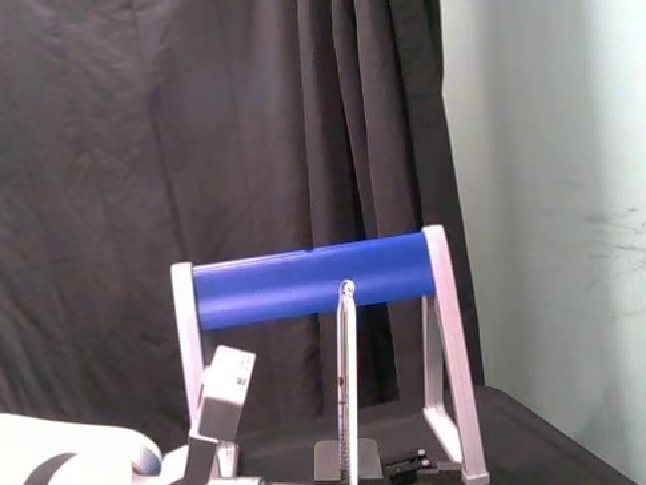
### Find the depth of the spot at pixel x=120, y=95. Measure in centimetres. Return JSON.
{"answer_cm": 124.1}

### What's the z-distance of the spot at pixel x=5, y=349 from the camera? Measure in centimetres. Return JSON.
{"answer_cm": 135.3}

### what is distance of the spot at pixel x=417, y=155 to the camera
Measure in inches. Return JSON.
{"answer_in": 35.5}

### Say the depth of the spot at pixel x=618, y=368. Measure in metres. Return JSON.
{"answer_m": 0.917}

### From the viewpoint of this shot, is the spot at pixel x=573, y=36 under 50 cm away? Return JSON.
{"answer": false}

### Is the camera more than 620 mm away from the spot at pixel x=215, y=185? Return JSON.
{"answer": true}

